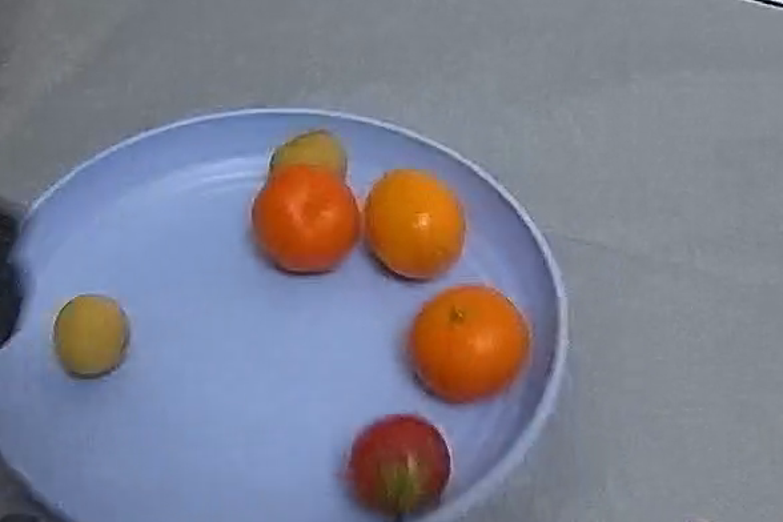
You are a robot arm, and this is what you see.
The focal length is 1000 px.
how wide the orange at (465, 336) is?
about 3.8 centimeters
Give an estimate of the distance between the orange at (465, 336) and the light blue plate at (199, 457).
about 9.1 centimeters
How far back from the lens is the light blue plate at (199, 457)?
about 30.6 centimeters
